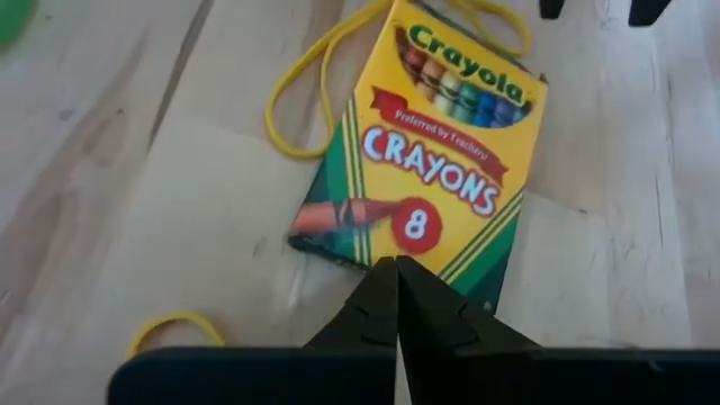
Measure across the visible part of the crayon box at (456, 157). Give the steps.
Physical size ≈ 6.7 cm
Endpoints: (340, 120), (525, 180)
Apparent size = √((525 - 340)² + (180 - 120)²) = 194 px
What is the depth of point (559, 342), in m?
0.13
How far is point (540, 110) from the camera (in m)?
0.14
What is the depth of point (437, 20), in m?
0.13
